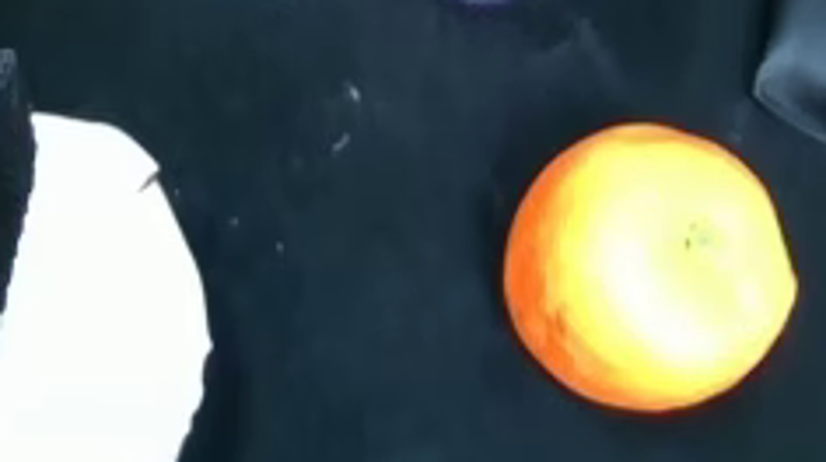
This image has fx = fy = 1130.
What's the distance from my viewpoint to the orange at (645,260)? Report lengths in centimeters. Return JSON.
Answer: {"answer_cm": 28.0}
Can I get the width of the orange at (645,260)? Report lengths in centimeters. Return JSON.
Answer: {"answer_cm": 7.2}
